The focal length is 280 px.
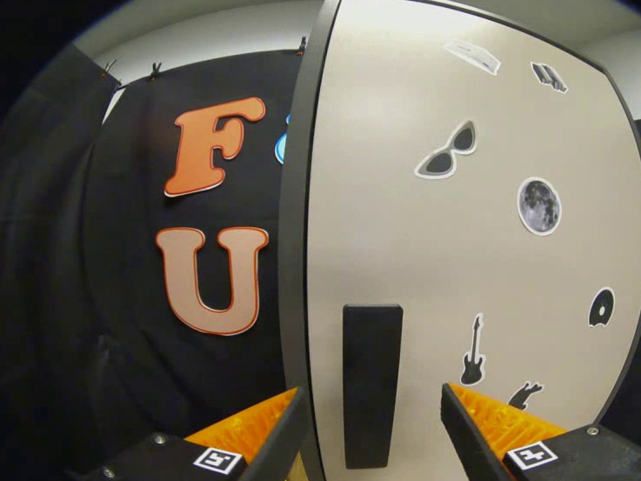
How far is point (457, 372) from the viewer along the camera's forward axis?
0.169 metres

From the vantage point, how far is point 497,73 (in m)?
0.173

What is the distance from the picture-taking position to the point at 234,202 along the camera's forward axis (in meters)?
0.723

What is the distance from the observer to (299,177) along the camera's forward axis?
0.175 metres

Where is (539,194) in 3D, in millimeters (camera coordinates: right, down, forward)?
(163, -47, 168)

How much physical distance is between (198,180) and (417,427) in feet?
2.597

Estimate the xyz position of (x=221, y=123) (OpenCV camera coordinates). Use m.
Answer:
(-0.311, -0.405, 0.754)

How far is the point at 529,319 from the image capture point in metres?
0.167

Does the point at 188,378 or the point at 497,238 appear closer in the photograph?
the point at 497,238

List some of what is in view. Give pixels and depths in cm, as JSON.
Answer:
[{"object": "shoe cabinet door", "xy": [472, 279], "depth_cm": 17.0}]

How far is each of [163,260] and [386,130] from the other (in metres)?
0.736

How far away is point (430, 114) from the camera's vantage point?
0.174m

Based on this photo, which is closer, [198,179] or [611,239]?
[611,239]

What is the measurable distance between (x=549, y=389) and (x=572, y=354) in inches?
1.77

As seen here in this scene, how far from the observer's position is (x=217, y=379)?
68.6cm

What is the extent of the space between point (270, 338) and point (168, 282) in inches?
13.30

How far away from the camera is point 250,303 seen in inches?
26.98
